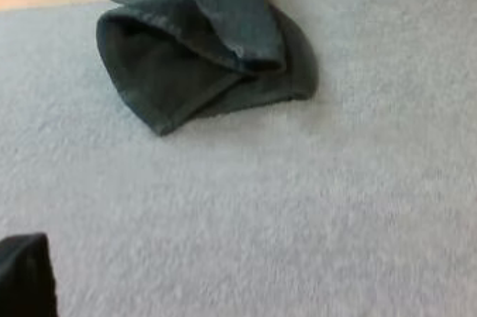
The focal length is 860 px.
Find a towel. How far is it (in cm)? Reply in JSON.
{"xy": [194, 44], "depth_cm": 60.6}
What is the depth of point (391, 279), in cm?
48.1
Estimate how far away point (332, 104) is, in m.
0.60
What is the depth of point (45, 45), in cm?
70.5
